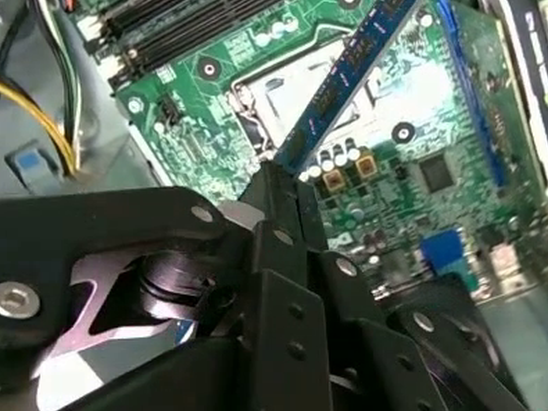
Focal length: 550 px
Question: The ram near (360, 53) — depth?
1: 10.5 cm
2: 17.8 cm
Answer: 2

Question: Distance of the spot at (508, 43) from the lens?
1: 32.3 cm
2: 20.8 cm
Answer: 2

Question: depth from camera for the spot at (203, 36)
1: 26.9 cm
2: 11.4 cm
3: 17.5 cm
Answer: 1

Question: Tell me the distance between the camera and the spot at (515, 354).
1: 26.0 cm
2: 43.6 cm
3: 9.2 cm
4: 15.4 cm
Answer: 1

